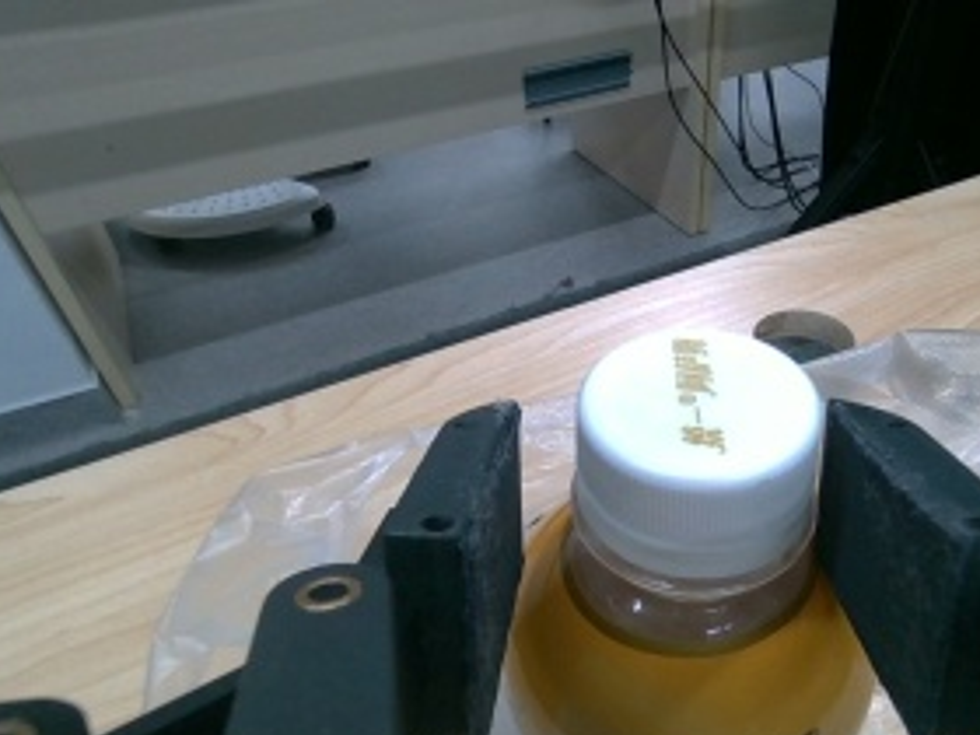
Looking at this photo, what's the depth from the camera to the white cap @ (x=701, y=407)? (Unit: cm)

That's 7.8 centimetres.

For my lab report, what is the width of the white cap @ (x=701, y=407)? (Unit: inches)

The white cap @ (x=701, y=407): about 1.0 inches.

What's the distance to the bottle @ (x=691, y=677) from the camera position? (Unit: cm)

That's 8.4 centimetres.

